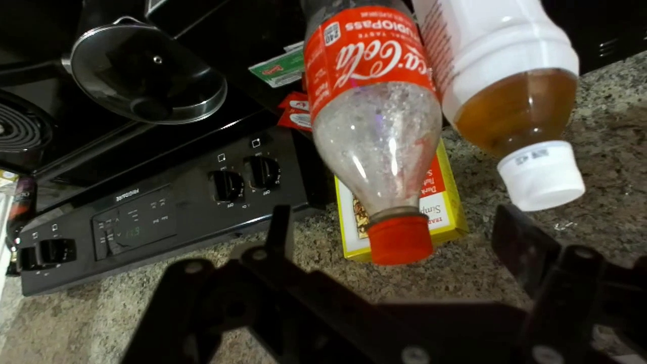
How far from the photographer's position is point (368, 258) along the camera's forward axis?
459 millimetres

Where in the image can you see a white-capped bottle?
(505, 96)

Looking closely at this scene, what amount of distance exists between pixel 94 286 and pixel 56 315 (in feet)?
0.453

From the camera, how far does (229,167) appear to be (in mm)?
624

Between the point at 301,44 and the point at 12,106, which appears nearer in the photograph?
the point at 301,44

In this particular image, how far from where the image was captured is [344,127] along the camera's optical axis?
18.7 centimetres

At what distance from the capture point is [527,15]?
0.175 meters

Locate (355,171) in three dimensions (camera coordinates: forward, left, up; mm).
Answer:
(189, -15, 6)

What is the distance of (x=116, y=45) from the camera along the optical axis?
1.566 ft

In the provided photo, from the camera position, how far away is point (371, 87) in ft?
0.597

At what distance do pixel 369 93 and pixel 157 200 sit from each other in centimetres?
61.3

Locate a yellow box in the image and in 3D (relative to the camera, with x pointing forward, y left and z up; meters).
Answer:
(449, 218), at (0.381, -0.127, -0.036)

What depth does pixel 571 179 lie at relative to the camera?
161mm

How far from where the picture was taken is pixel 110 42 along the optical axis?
47.1 cm

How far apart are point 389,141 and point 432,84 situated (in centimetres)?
4.3

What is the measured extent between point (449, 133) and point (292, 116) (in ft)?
0.843

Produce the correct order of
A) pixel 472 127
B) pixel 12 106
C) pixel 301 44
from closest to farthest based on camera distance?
1. pixel 472 127
2. pixel 301 44
3. pixel 12 106

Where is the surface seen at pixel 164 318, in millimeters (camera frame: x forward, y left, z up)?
(87, 38, -32)

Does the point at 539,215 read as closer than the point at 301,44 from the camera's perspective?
No
